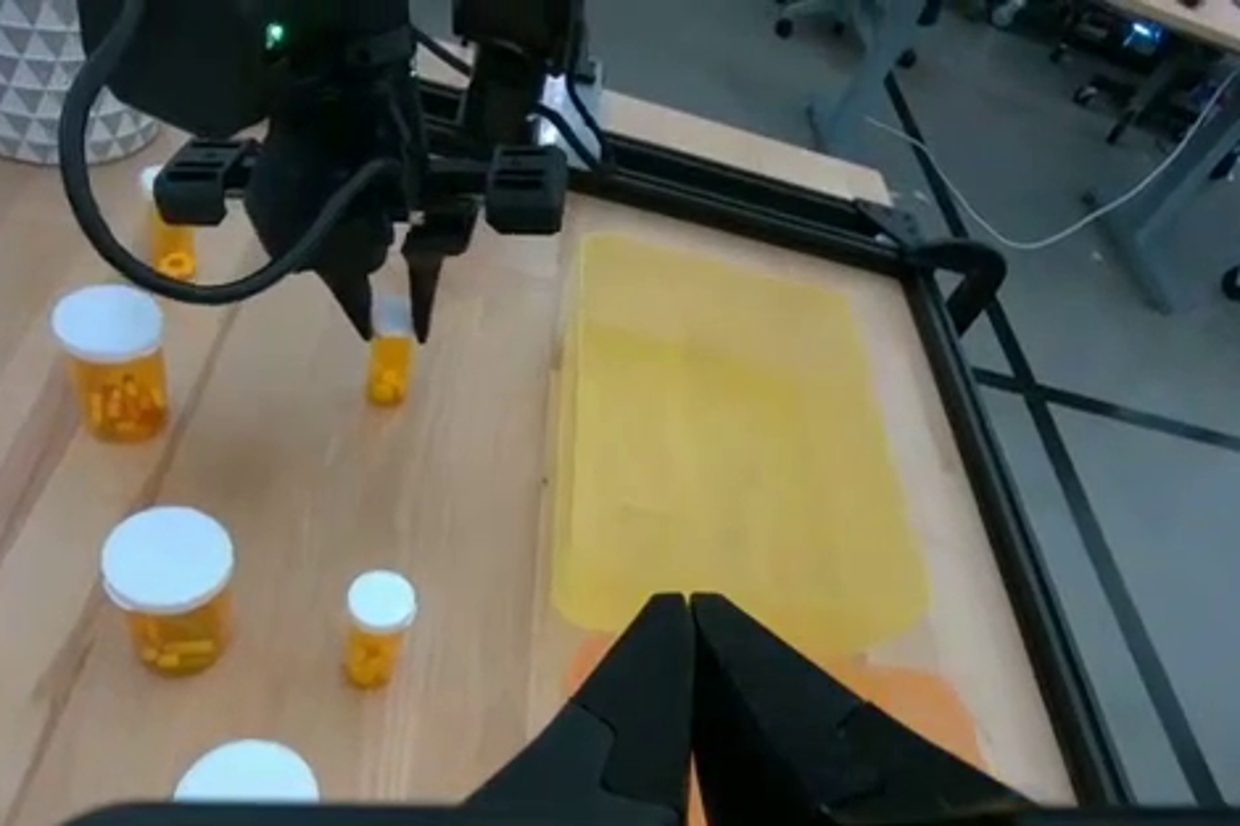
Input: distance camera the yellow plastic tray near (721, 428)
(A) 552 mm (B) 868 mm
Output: A
